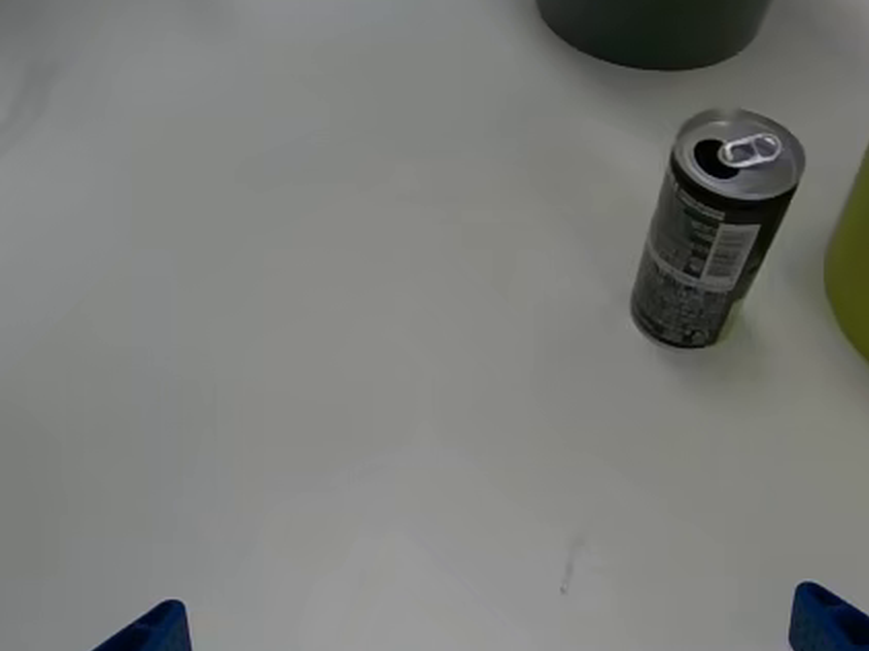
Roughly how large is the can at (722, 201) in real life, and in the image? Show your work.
True size: about 10.8 cm
Edge pixels: (675, 344), (752, 114)
Size in the image = sqrt((752 - 675)^2 + (344 - 114)^2) = 243 px
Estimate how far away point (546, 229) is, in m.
0.431
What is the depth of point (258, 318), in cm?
38.3
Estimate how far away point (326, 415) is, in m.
0.357
